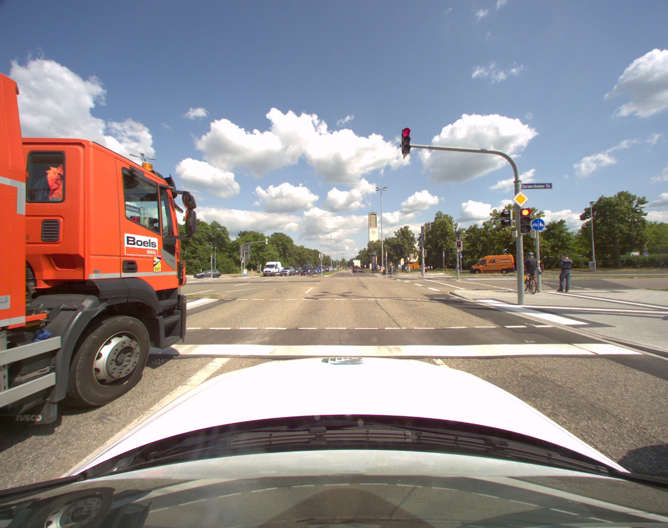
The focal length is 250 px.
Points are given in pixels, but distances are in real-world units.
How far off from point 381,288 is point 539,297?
23.5ft

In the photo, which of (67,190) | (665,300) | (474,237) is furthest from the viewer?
(474,237)

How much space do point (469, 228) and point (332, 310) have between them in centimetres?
5912

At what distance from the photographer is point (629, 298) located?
29.9 feet

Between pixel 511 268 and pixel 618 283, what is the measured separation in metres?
16.9

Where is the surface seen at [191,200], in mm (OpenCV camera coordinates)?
(-2268, -936, 3856)

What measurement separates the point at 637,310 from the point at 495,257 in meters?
27.4

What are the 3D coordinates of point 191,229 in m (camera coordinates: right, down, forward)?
(-2.34, -0.51, 3.97)

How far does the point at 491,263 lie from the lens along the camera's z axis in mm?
31938

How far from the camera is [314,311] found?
8.06 metres

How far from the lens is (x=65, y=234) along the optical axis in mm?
2541

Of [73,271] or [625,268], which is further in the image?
[625,268]

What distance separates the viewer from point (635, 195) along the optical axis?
98.4ft

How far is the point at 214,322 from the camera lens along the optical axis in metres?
6.50

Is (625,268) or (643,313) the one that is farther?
(625,268)

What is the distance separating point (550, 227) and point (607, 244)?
6.66 metres

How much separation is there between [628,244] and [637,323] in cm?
4161

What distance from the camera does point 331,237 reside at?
58.2 metres

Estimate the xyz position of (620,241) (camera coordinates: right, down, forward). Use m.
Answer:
(37.57, -2.75, 33.26)

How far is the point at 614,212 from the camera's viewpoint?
99.4 ft

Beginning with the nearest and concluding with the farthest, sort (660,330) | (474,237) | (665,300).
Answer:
(660,330) < (665,300) < (474,237)

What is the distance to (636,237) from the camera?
101 feet

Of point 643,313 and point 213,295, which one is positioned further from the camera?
point 213,295
